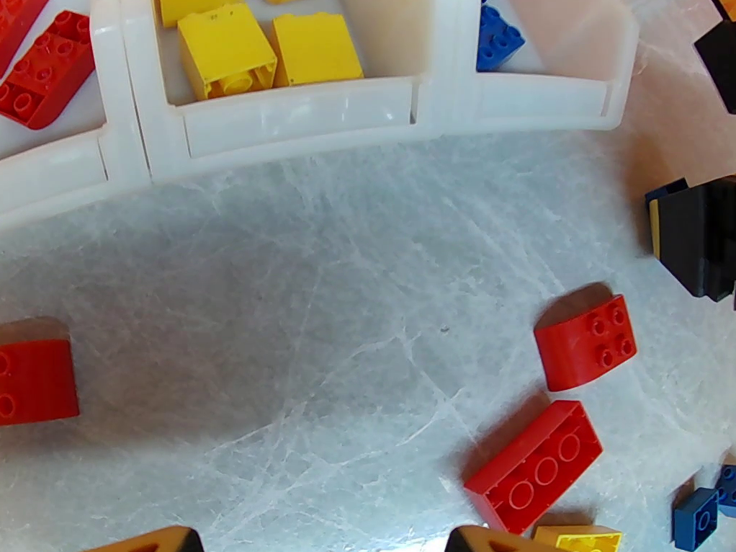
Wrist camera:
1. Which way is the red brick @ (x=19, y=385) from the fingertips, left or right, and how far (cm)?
10.4 centimetres left
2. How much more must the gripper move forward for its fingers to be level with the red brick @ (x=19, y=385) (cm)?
7.0 centimetres
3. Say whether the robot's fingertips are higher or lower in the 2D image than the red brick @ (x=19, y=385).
lower
